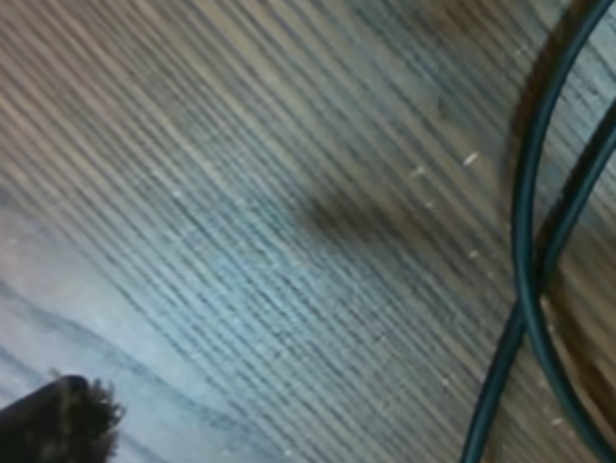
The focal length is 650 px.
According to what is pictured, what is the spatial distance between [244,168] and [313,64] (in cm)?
2.6

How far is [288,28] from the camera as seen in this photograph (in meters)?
0.126

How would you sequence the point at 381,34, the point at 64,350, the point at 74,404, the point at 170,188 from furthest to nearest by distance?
the point at 64,350 → the point at 170,188 → the point at 381,34 → the point at 74,404

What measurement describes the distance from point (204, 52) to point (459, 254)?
6.5cm

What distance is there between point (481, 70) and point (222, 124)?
5.3 centimetres

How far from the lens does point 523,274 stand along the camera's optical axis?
123 mm

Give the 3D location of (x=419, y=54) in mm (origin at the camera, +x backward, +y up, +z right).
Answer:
(-120, 34, 21)

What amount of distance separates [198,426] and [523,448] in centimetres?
7.4

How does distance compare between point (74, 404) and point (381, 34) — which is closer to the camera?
point (74, 404)

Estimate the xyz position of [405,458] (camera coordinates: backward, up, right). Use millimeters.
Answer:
(-148, -51, 22)

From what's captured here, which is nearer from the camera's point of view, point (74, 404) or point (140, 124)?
point (74, 404)

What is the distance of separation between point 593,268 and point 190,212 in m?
0.084

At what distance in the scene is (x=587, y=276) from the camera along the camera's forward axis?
0.124 m

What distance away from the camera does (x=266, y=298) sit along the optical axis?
5.72 inches

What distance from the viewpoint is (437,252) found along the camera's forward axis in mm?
131

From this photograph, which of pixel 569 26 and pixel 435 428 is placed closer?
pixel 569 26

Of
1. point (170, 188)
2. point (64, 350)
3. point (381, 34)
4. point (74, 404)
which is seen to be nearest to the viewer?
point (74, 404)

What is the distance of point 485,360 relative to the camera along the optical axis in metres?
0.136

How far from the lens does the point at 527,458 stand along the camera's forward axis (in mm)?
140

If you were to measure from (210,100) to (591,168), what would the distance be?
0.252 feet

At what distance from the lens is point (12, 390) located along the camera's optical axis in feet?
0.562

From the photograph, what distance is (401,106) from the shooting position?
124 millimetres

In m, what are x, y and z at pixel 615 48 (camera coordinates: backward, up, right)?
(-0.109, 0.034, 0.056)
